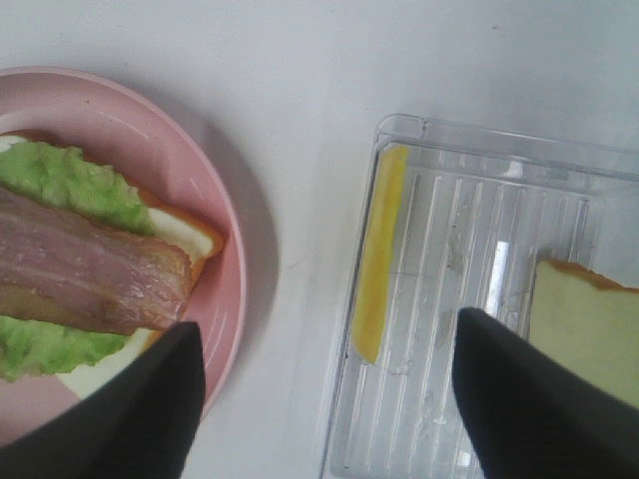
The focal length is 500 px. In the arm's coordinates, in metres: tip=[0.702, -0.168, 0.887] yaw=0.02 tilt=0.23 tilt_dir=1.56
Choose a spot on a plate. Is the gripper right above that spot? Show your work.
Plate: at (90, 112)
Going straight down, the gripper lands at: (310, 241)
Offset right in the picture ≈ -0.114 m
Offset up in the picture ≈ 0.066 m
Picture right, in the arm's axes = (cos(yaw), sin(yaw)) = (cos(0.02), sin(0.02)) = (1.000, 0.020)
Picture up, in the arm's axes = (-sin(yaw), cos(yaw)) = (-0.020, 1.000)
Move = offset right × picture right + offset up × picture up = -0.114 × (1.000, 0.020) + 0.066 × (-0.020, 1.000) = (-0.115, 0.064) m
Target = tip + move = (0.702, -0.168) + (-0.115, 0.064) = (0.587, -0.104) m
Distance to move = √((-0.115)² + 0.064²) = 0.132 m
Lined up (within 0.02 m)? 0.132 ≥ 0.02, so no
